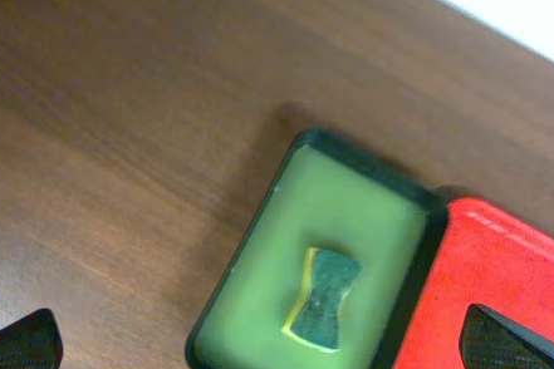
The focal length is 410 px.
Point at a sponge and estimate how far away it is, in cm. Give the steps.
Position in the image: (310, 326)
Opposite edges: (308, 346), (338, 253)
Span in pixels = sqrt((338 - 308)^2 + (346 - 253)^2) = 98 px
Real span: about 9.5 cm
Distance from the camera = focal length * real span / span in pixels = 410 * 9.5 / 98 = 39.7 cm
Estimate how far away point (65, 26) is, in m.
0.469
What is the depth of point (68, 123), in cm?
44.0
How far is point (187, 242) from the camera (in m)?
0.426
